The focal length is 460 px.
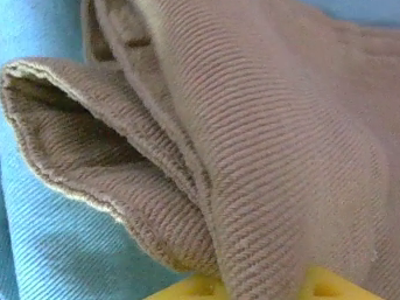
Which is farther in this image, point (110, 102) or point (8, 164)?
point (8, 164)

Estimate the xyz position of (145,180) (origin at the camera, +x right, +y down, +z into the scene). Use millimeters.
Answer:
(-11, 6, 95)

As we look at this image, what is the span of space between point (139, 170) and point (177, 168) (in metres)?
0.01

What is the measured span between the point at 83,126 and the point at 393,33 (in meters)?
0.23

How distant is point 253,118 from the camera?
0.284 ft

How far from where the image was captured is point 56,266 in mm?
122

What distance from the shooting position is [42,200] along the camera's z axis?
12.6 cm

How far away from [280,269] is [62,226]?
68mm

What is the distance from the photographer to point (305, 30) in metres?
0.23

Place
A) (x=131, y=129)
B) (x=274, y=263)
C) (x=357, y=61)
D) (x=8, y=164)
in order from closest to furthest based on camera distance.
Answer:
(x=274, y=263), (x=131, y=129), (x=8, y=164), (x=357, y=61)

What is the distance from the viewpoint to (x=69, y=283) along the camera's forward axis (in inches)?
4.76

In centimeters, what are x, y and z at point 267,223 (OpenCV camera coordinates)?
(1.2, 1.2, 7.7)

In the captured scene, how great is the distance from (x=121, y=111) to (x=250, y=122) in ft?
0.09

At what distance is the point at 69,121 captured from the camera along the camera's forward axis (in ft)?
0.35

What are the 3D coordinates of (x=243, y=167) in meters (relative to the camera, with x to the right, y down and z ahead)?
(0.008, 0.003, 0.082)

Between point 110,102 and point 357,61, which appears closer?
point 110,102

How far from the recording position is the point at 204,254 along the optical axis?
0.09 m

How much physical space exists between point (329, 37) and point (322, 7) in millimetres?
31

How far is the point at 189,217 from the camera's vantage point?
8.8 cm

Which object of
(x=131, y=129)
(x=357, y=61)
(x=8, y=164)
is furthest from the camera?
(x=357, y=61)

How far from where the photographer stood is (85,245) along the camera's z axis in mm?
123

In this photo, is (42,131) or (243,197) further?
(42,131)
